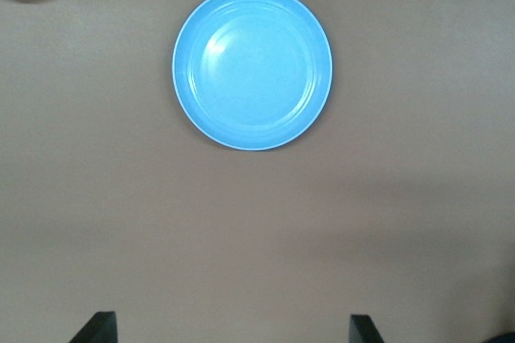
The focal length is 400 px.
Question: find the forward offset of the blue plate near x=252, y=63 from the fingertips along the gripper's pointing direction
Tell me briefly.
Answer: Something like 0.36 metres.

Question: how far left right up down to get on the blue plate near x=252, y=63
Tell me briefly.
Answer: 0.00 metres to the right and 0.17 metres up.

